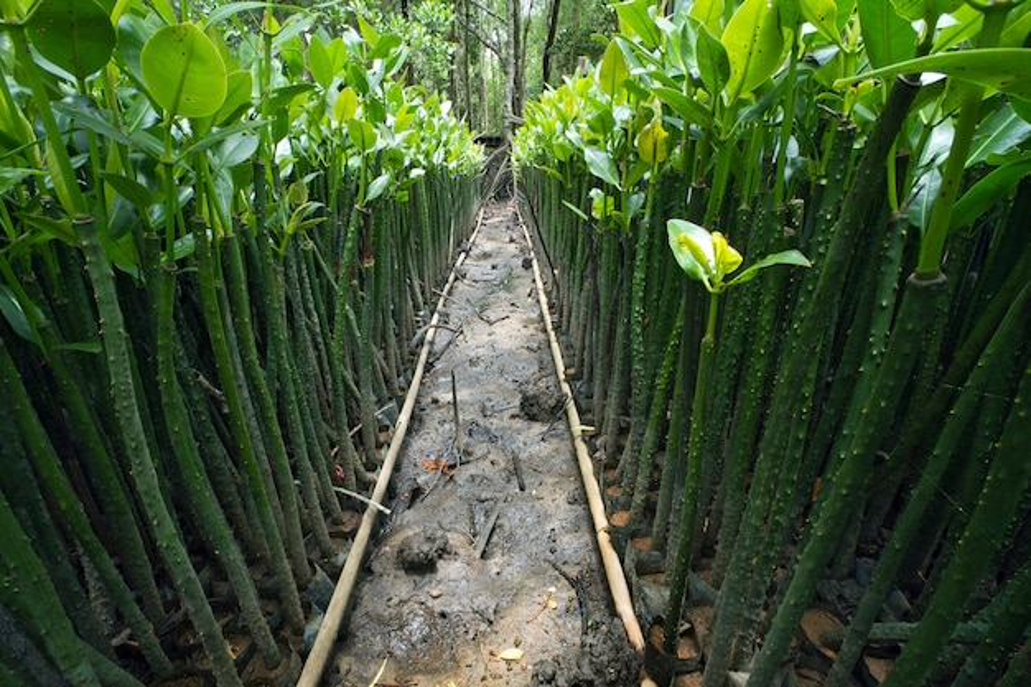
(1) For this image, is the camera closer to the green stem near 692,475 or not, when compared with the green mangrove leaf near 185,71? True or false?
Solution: False
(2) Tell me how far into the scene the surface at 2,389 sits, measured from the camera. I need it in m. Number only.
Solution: 0.834
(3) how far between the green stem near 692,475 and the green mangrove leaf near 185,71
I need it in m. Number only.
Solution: 0.827
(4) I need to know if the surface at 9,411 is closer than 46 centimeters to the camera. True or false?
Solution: False
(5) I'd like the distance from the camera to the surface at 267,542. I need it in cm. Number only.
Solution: 113.2
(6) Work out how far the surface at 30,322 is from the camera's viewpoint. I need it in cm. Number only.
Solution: 86.0
